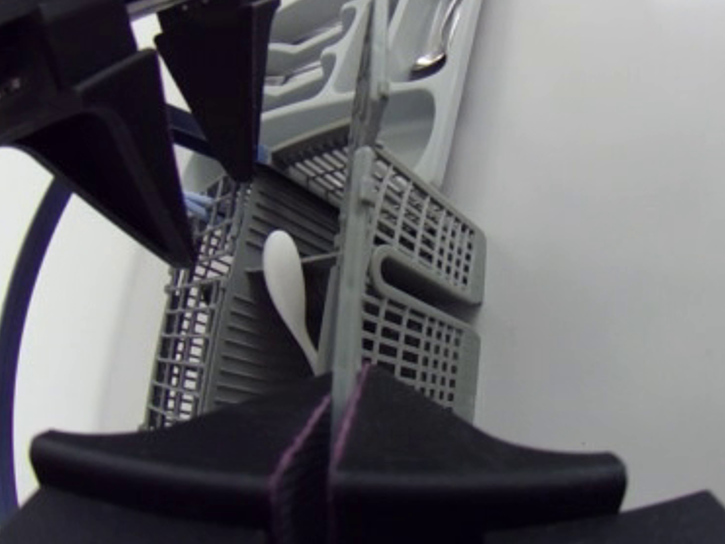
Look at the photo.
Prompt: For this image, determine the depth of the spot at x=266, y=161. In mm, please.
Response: 220 mm

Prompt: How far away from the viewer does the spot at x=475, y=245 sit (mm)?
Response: 234 mm

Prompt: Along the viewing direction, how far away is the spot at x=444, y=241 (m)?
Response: 0.208 m

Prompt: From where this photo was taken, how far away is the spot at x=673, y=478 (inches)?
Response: 5.7 in

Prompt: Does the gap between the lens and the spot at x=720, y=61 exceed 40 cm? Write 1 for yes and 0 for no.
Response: 0

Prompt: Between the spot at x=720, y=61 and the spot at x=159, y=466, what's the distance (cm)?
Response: 29.9 cm

